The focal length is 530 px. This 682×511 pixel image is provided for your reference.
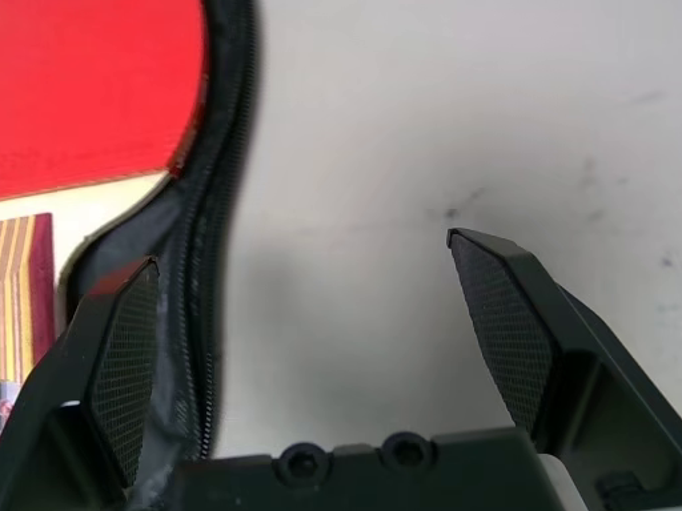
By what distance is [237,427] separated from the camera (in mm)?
181

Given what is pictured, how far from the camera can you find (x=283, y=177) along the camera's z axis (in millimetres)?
196

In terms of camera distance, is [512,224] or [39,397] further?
[512,224]

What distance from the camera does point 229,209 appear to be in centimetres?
19.3

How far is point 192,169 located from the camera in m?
0.190

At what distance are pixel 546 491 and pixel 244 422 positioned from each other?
0.136 m

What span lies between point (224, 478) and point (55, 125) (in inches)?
6.74

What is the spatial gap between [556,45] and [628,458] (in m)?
0.164

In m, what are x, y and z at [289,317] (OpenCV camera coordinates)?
(-0.019, 0.022, 0.188)

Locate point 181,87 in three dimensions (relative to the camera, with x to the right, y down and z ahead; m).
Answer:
(-0.059, -0.063, 0.188)

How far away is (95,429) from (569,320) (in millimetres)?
80

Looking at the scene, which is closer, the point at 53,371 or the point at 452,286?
the point at 53,371

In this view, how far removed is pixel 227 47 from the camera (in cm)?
19.8

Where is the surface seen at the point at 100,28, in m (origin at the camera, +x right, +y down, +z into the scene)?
(-0.093, -0.088, 0.193)

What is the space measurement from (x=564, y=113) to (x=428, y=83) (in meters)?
0.051

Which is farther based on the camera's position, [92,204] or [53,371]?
[92,204]

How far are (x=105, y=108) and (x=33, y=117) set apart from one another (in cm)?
2.8

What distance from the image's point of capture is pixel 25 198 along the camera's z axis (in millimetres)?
182

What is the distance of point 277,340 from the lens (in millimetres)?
186

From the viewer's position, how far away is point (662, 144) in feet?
0.638

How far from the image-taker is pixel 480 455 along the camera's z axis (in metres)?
0.066
